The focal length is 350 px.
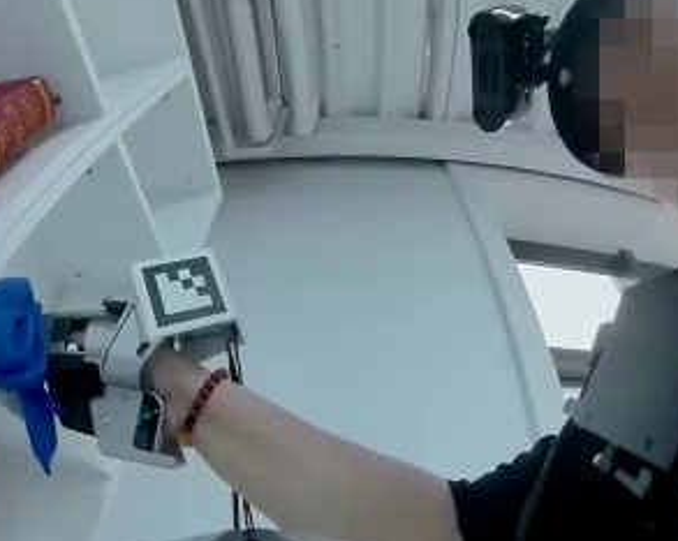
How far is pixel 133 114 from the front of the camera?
0.41m

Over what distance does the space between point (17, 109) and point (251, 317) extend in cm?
78.5

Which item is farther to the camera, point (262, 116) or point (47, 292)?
point (262, 116)

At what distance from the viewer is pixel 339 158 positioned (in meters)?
1.72

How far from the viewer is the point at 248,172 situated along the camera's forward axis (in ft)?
5.29

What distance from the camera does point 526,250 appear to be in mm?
1795

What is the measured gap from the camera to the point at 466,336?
96.1 cm

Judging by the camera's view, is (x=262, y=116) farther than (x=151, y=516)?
Yes

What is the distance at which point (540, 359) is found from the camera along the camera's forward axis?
0.89 metres

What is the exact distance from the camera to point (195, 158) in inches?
28.12

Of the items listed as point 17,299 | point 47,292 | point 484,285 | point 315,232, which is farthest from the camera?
point 315,232

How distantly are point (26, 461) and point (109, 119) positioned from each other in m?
0.48

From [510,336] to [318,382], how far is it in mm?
553

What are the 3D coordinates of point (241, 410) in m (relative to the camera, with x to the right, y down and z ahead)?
(-0.067, 0.099, 0.228)

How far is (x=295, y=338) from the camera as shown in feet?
3.03

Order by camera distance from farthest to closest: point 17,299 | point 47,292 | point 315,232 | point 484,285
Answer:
point 315,232 → point 484,285 → point 47,292 → point 17,299

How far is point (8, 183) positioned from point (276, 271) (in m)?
0.89

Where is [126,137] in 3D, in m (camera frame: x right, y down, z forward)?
(-0.426, -0.307, 0.658)

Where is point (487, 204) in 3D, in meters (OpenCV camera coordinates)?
(0.581, -0.268, 1.430)

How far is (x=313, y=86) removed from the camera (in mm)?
1615

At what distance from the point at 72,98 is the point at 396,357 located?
844 mm

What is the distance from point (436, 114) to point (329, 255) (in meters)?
0.99

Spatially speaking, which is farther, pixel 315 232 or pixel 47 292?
pixel 315 232
